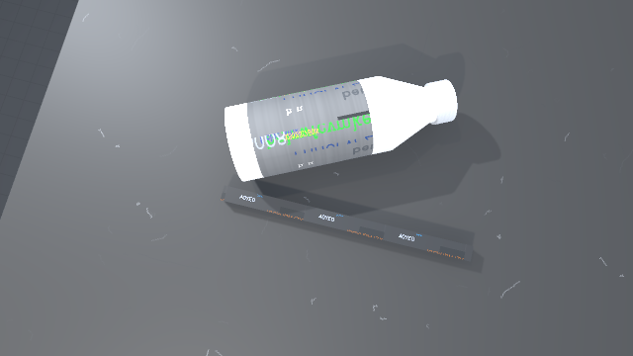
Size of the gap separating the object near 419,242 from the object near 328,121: 0.9 centimeters
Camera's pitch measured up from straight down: 7°
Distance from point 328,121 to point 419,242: 11.3 centimeters
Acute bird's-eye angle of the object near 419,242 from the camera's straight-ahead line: 78°
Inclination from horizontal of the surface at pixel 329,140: 36°
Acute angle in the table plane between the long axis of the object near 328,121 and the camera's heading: 76°
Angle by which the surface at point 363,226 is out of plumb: 90°
